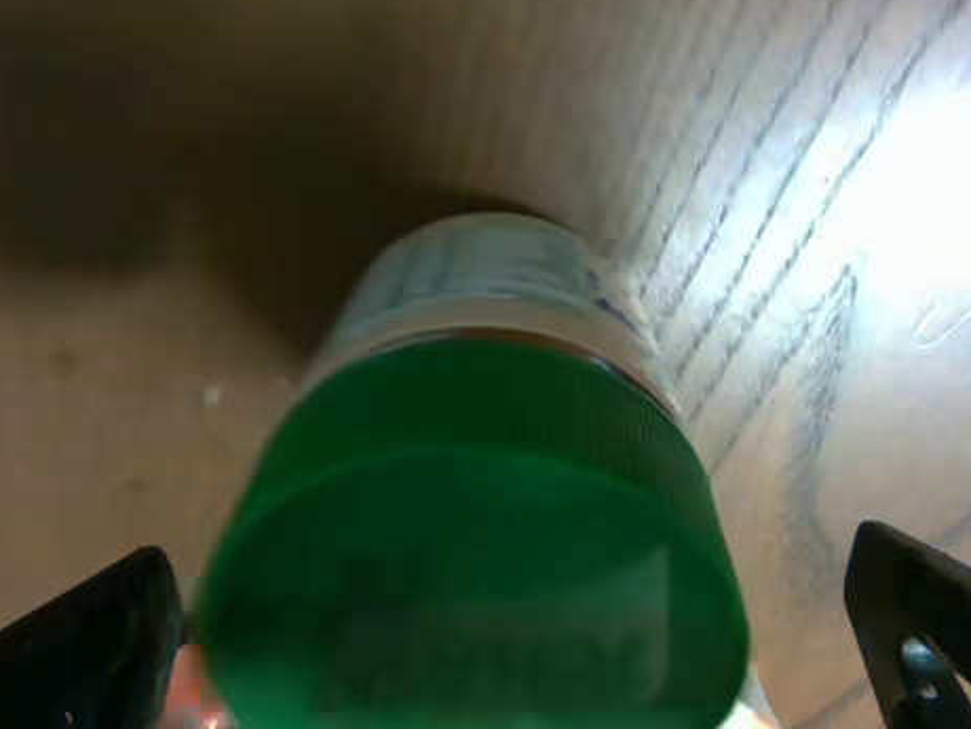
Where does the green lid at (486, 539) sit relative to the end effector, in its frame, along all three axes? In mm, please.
1 millimeter left, then 24 millimeters up, then 16 millimeters back

